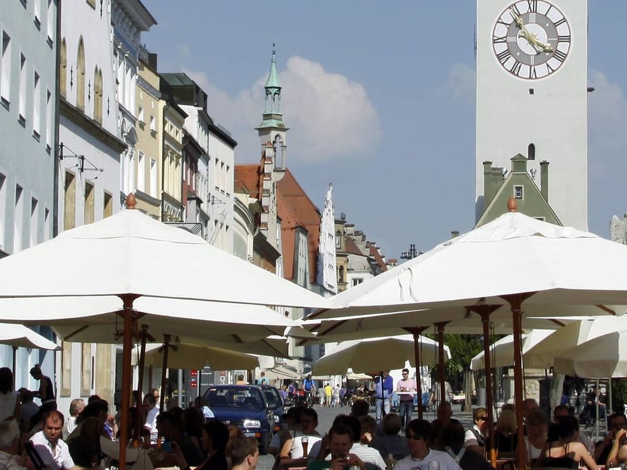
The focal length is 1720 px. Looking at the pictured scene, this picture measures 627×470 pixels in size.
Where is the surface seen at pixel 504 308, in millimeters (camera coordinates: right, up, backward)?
(1775, -682, -16008)

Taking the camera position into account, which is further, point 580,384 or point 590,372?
point 580,384

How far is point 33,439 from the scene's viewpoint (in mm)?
13514

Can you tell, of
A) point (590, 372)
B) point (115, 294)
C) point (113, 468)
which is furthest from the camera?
point (590, 372)

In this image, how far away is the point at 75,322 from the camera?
18.7 meters

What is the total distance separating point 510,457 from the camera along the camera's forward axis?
1645 centimetres

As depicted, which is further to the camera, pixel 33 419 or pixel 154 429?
pixel 154 429

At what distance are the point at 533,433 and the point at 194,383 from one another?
42.5m

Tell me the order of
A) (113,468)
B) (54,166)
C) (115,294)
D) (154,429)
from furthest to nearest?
(54,166), (154,429), (113,468), (115,294)

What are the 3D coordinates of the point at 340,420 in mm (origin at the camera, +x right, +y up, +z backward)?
(218, -1482, -13762)

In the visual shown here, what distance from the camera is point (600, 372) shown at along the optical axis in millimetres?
20520

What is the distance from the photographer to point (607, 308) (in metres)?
15.7

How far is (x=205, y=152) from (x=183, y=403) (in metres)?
27.7

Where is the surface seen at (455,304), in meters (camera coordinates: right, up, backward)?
(1.20, -0.59, -14.61)

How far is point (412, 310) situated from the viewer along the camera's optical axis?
14.8 m

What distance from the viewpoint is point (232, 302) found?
41.9 ft

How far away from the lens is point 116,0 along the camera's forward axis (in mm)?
52796

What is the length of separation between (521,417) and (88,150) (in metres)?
34.8

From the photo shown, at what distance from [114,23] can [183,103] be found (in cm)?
2211

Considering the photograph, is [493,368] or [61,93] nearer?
[493,368]

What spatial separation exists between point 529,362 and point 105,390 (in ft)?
88.4

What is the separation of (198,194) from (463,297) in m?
64.9

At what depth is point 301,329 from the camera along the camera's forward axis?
17.2 metres
